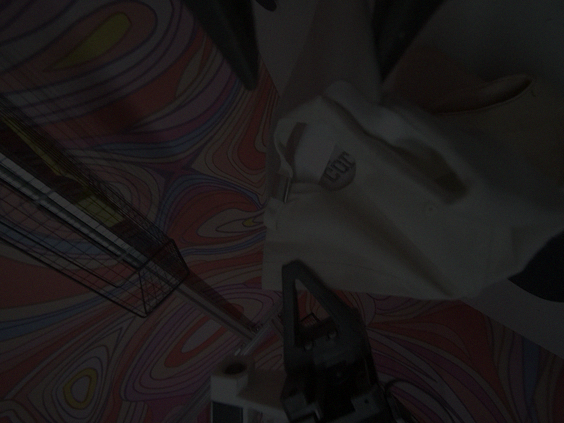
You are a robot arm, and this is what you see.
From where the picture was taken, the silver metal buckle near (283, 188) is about 200 millimeters away.
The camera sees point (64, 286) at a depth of 521 millimeters.
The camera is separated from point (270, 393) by 206 millimeters.
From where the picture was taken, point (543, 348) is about 442 millimeters away.
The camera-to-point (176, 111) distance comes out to 520 millimeters.
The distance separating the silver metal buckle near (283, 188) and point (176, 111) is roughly 423 millimeters.
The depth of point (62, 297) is 525 millimeters.
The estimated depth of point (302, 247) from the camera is 210 millimeters.
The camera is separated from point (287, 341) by 196 millimeters.
